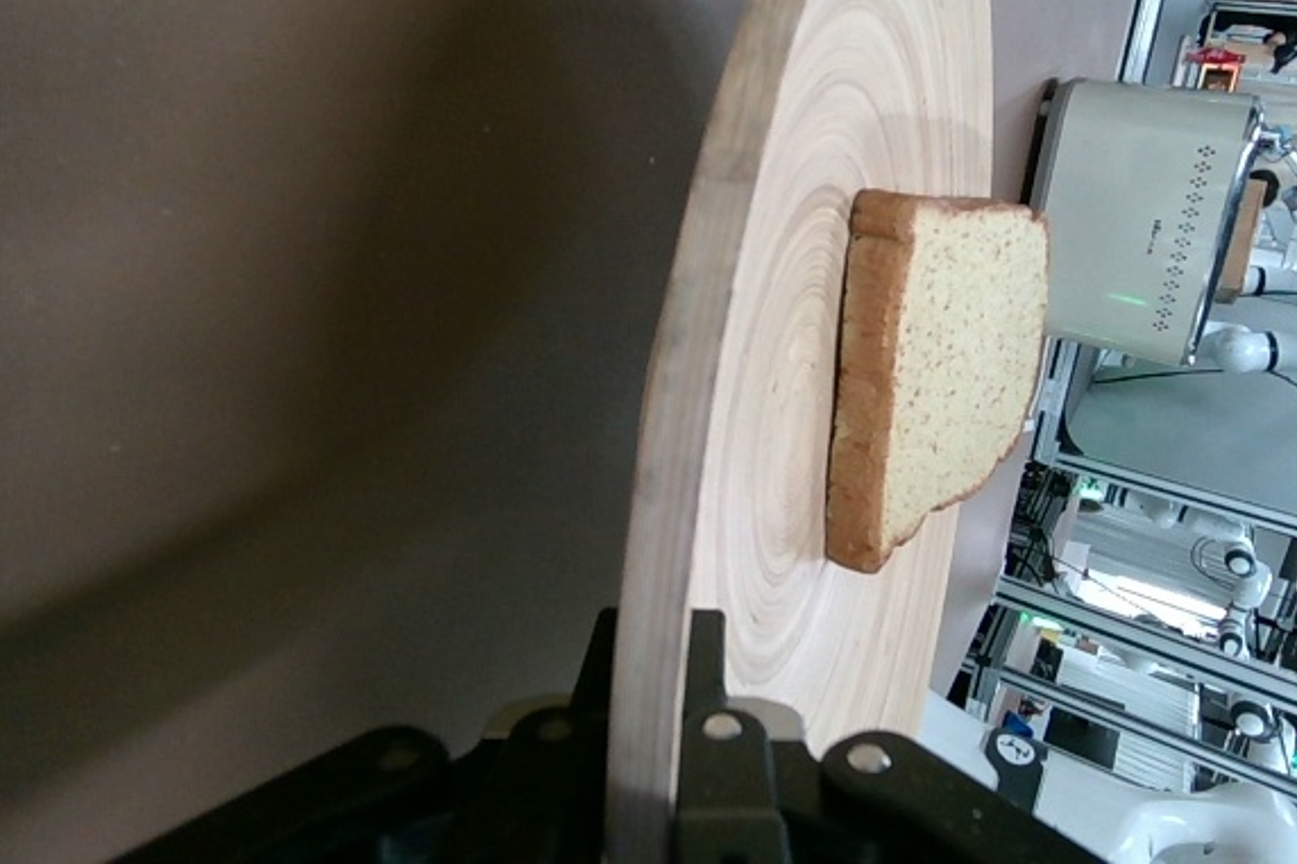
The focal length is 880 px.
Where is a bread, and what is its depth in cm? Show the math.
Location: (946, 284)
Endpoints: (926, 514), (954, 200)
Size in the image = √((954 − 926)² + (514 − 200)²) = 315 px
True size ≈ 8.4 cm
Distance from the camera = focal length × true size ÷ size in the image = 880 × 8.4 ÷ 315 = 23.5 cm
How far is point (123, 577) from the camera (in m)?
0.150
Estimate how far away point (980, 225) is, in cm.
22.8
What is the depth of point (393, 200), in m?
0.180
